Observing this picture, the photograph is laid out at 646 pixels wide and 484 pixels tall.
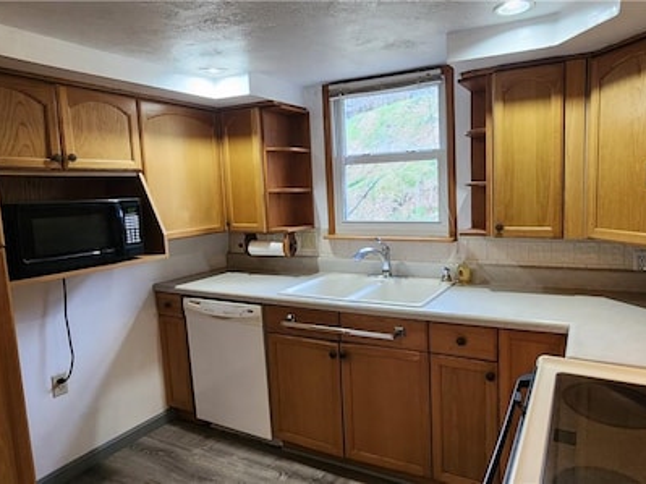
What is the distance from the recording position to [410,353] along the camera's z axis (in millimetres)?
2065

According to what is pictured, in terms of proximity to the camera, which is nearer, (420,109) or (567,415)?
(567,415)

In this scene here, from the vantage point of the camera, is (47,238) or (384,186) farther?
(384,186)

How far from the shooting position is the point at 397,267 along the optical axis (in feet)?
9.05

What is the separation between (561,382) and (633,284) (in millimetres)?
1200

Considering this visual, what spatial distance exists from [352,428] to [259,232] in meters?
1.33

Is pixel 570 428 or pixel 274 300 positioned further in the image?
pixel 274 300

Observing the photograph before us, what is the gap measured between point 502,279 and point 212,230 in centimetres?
178

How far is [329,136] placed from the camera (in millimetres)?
2924

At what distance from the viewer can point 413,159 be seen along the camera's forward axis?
8.80 ft

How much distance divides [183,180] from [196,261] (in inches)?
26.2

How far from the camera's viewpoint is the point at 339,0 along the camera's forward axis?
5.34 feet

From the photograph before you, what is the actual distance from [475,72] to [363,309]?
1.25 meters

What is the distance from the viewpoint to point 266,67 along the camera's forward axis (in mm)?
2489

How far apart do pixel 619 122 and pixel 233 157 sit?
2.14 m

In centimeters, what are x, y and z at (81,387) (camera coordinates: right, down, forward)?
(-127, 78, 263)

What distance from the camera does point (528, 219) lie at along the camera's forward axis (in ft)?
6.69

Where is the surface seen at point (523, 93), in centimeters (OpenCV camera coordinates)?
(91, -67, 197)

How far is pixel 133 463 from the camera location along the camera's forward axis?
2.64 m

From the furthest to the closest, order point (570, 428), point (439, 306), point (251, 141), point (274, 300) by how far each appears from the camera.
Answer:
point (251, 141)
point (274, 300)
point (439, 306)
point (570, 428)

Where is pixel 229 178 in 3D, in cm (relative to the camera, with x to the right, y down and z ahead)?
(-58, -40, 301)

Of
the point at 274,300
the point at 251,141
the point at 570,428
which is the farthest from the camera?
the point at 251,141

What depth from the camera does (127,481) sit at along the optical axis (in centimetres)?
249
